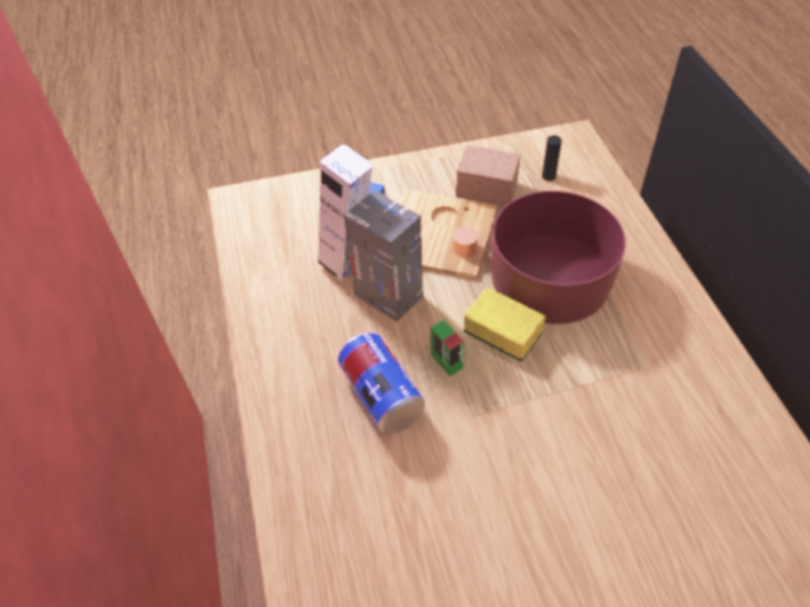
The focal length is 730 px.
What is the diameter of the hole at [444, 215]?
about 2 in
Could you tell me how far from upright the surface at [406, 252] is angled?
about 0°
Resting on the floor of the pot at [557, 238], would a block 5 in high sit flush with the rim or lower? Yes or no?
no
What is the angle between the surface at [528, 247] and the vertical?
about 90°
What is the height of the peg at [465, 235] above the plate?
about 1 in
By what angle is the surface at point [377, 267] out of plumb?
about 0°
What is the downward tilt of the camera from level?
about 50°
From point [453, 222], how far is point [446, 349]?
about 12 in
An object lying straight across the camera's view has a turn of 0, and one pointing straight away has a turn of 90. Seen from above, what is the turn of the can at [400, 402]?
about 61°
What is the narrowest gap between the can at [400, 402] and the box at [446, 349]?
about 2 in
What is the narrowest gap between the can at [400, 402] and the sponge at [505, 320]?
about 5 in
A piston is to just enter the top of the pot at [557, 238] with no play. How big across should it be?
about 7 in
